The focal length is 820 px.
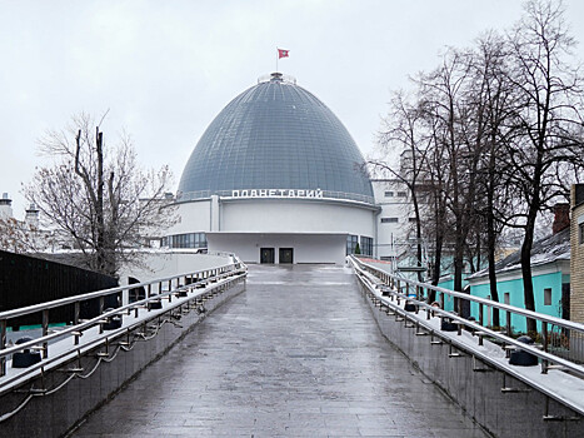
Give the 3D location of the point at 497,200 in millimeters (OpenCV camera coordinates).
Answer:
(6743, -596, 27014)

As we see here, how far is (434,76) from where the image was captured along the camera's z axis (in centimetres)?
3072

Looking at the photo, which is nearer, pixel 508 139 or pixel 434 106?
pixel 508 139

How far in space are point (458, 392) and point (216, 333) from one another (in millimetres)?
8052

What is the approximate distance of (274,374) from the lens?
1217 cm

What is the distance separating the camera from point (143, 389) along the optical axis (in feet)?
35.6

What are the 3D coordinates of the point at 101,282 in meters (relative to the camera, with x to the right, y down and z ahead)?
(-5.91, 1.96, 25.32)

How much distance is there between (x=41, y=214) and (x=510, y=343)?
1472 inches

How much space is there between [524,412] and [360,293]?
21745 millimetres

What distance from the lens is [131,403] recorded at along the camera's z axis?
32.6ft

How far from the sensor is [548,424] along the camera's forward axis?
6572mm

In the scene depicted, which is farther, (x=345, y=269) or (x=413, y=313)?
(x=345, y=269)

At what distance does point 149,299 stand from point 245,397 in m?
3.50

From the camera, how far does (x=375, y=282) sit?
23.1 metres

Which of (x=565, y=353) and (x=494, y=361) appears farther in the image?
(x=565, y=353)

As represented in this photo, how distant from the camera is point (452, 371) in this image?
1040 centimetres

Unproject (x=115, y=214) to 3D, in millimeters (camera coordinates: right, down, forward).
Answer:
(-8574, -213, 39605)

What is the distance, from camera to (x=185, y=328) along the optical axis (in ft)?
54.9

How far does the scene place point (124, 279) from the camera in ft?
166

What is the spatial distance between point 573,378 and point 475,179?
1937cm

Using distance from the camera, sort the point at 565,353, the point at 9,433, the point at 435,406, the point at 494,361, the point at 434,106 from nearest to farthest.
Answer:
the point at 9,433 < the point at 494,361 < the point at 435,406 < the point at 565,353 < the point at 434,106

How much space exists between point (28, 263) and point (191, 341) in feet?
15.0

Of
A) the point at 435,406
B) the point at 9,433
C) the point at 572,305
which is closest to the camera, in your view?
the point at 9,433
